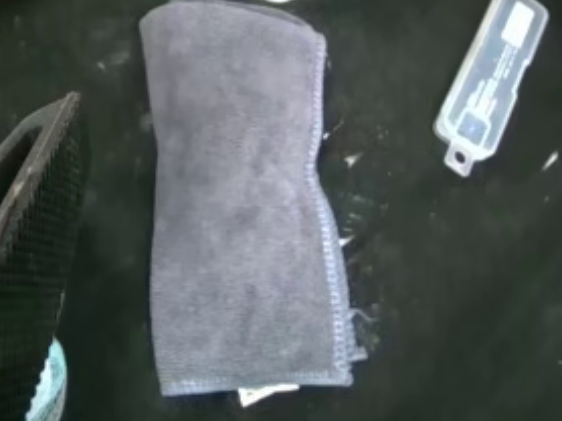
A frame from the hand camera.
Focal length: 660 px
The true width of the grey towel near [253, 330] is 7.7 centimetres.
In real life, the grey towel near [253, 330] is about 17.1 centimetres long.
